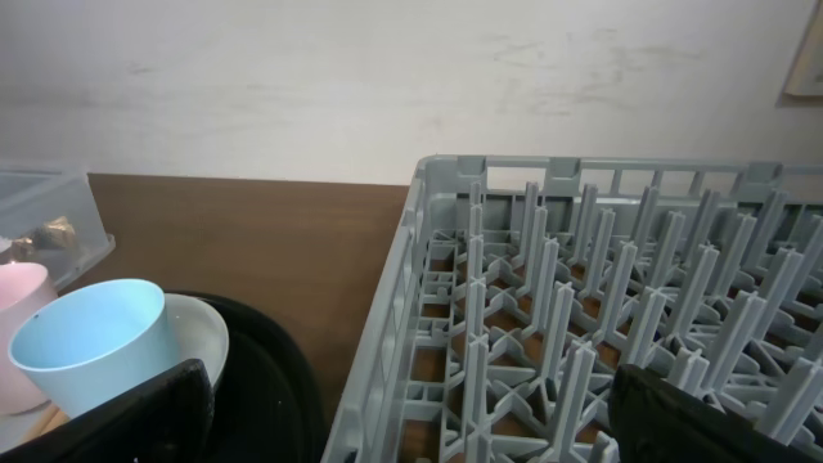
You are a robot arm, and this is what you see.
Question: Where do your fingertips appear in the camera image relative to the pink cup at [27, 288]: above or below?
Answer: In the camera image, the fingertips are below the pink cup at [27, 288].

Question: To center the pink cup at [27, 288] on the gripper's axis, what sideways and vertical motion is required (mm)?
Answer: Aligning the claw with the pink cup at [27, 288] in the gripper's own frame takes 264 mm to the left and 84 mm down.

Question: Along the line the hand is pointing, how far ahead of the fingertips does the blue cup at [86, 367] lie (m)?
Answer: That'd be 0.088 m.

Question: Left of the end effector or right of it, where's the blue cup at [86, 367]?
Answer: Left!

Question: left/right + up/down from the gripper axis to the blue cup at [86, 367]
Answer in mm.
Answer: It's 163 mm to the left and 79 mm down.

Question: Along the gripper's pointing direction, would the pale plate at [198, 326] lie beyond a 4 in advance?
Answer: Yes

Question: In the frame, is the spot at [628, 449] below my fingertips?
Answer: Yes.

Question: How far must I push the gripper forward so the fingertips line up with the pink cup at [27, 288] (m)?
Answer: About 0.169 m, forward only.

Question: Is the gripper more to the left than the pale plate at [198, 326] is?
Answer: No

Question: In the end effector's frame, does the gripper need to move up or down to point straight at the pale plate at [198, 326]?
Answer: You'd move down.

